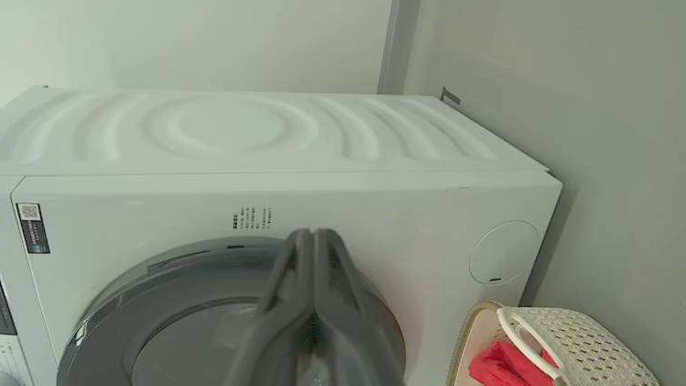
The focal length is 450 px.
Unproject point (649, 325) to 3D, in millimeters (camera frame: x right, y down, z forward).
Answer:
(333, 144, 498)

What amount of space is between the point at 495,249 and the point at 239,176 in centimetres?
34.6

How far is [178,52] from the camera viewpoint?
1.017 metres

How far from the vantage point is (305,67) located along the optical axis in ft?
3.575

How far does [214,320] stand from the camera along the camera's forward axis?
1.914 feet

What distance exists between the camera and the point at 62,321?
543 mm

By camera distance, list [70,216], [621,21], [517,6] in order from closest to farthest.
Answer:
[70,216], [621,21], [517,6]

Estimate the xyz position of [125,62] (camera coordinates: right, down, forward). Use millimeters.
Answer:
(-482, -290, 976)

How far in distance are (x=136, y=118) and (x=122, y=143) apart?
0.333 ft

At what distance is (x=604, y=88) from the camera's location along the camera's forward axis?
23.59 inches

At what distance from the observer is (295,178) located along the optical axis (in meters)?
0.553

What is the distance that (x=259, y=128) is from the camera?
0.688 m

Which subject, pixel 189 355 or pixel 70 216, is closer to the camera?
pixel 70 216

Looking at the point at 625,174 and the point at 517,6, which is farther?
the point at 517,6

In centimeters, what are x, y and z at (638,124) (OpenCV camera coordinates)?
(33.5, -7.7, 54.4)

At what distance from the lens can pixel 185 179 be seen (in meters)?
0.549

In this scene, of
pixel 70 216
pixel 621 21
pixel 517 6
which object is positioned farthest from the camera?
pixel 517 6

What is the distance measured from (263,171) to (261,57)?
57.8 cm

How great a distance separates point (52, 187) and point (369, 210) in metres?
0.379

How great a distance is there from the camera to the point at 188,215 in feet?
1.663

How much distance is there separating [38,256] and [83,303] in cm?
8.2

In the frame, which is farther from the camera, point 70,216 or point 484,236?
point 484,236

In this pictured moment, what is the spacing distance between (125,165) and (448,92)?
0.694 meters
